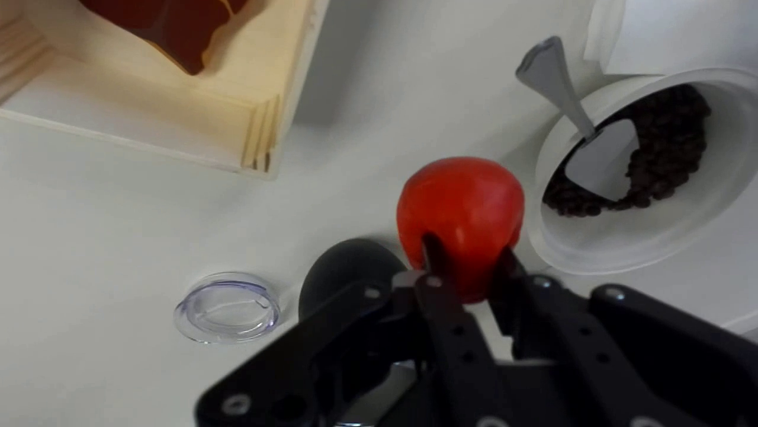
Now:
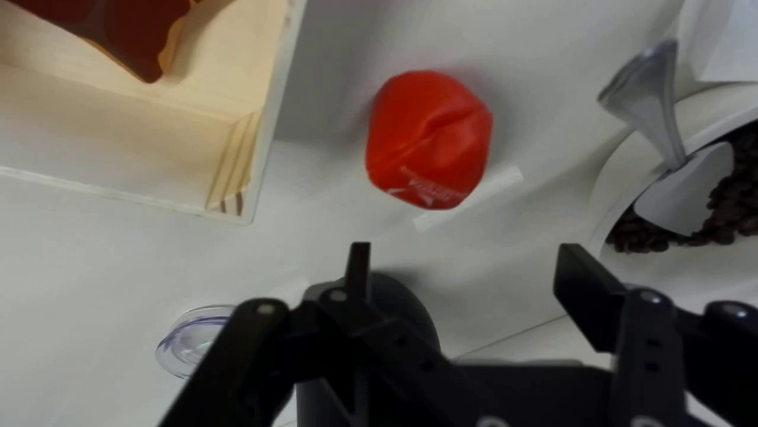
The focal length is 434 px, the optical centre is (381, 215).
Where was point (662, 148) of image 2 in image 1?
[574, 120]
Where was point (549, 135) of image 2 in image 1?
[501, 119]
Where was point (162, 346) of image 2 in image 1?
[179, 310]
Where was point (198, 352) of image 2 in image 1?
[207, 316]
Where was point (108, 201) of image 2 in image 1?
[144, 176]
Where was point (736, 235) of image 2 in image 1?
[652, 199]
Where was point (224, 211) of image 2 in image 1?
[255, 168]
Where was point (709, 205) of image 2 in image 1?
[627, 174]
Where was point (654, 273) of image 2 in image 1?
[590, 233]
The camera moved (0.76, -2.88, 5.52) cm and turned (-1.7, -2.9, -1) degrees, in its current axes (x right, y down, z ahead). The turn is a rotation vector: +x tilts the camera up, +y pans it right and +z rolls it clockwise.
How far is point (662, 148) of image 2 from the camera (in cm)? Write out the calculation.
Same point in image 1: (574, 120)
Lens distortion: small
With the camera's turn undone = (574, 120) rotated by (1.7, 2.9, 1) degrees = (604, 108)
Shift in x = 604 − 662 = -58 px
Pixels from centre = 604 − 381 = 223 px
Depth = (focal length × move right − pixels from centre × move ahead) ÷ shift = (434 × 0.76 − 223 × 5.52) ÷ (-58) = (329.84 − 1230.96) ÷ (-58) = -901.12 ÷ (-58) = 15.5 cm
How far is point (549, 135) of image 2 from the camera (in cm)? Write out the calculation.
Same point in image 1: (501, 119)
Lens distortion: small
With the camera's turn undone = (501, 119) rotated by (1.7, 2.9, 1) degrees = (528, 106)
Shift in y = 106 − 135 = -29 px
Pixels from centre = 106 − 215 = -109 px
Depth = (focal length × move down − pixels from centre × move ahead) ÷ shift = (434 × (-2.88) − (-109) × 5.52) ÷ (-29) = (-1249.92 − (-601.68)) ÷ (-29) = -648.24 ÷ (-29) = 22.4 cm
